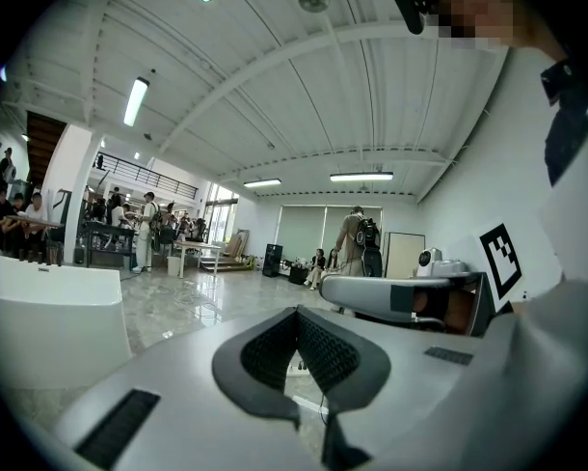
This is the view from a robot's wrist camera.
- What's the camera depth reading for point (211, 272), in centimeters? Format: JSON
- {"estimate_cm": 384}
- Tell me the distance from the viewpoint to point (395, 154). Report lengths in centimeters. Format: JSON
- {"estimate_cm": 210}
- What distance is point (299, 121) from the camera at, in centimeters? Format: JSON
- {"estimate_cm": 197}
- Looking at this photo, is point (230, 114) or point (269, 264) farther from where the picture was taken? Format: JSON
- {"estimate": "point (269, 264)"}
